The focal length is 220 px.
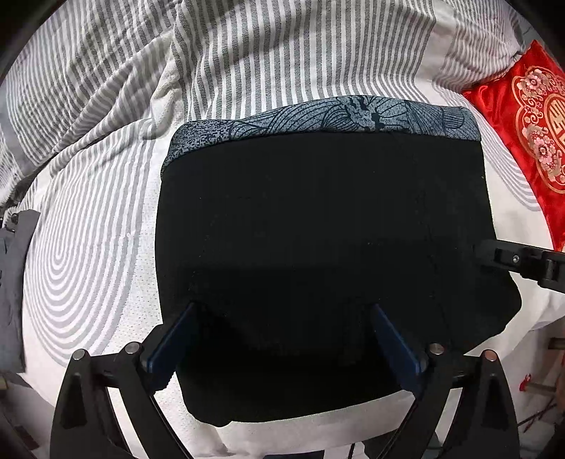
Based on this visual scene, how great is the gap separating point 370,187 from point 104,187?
0.313 meters

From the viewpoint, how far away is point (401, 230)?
3.99 inches

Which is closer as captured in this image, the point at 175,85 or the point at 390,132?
the point at 390,132

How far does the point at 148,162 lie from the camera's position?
9.26 inches

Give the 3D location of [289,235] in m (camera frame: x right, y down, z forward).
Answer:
(0.002, -0.002, 0.101)

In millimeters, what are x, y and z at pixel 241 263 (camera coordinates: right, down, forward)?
(-20, 11, 100)

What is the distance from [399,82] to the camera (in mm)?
256

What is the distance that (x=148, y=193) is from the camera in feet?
0.725

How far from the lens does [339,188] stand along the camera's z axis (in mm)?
104

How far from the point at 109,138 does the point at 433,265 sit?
41.7 centimetres

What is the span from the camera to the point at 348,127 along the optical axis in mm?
108

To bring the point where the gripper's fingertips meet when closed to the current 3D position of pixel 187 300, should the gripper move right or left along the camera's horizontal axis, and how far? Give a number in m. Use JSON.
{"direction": "left", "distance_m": 0.049}

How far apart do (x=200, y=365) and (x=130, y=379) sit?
5.0 cm

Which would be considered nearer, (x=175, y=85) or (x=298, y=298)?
(x=298, y=298)

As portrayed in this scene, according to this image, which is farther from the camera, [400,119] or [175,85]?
[175,85]

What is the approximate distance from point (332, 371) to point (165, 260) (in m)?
0.104

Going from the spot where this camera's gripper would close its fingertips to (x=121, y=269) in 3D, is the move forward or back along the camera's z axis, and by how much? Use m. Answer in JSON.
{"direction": "forward", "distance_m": 0.057}

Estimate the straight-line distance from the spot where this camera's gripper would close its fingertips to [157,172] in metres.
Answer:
0.224

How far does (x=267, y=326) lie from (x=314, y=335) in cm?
2.3

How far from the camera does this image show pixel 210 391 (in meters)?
0.091

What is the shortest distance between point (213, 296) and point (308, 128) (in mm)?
100

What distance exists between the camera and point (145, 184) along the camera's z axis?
224 millimetres

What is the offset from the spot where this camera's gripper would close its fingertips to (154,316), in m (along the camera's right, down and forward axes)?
(-0.129, 0.042, 0.049)

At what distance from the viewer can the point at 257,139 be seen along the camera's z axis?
0.108 meters

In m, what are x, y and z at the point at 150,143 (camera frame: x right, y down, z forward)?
(-0.190, -0.137, 0.246)
